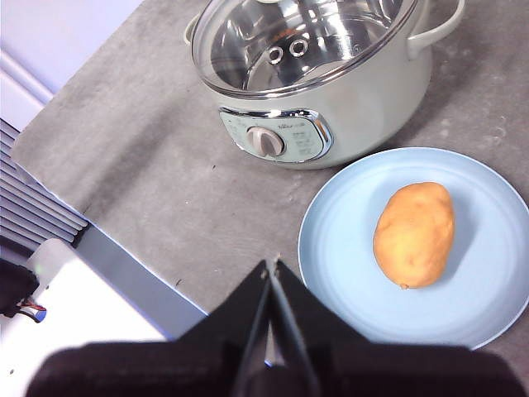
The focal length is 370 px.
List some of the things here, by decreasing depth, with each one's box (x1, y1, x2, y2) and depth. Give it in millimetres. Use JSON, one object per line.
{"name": "white electric cooking pot", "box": [184, 0, 465, 169], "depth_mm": 351}
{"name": "blue plate", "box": [298, 148, 529, 348], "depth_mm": 311}
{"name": "brown potato", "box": [374, 182, 455, 289], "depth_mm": 296}

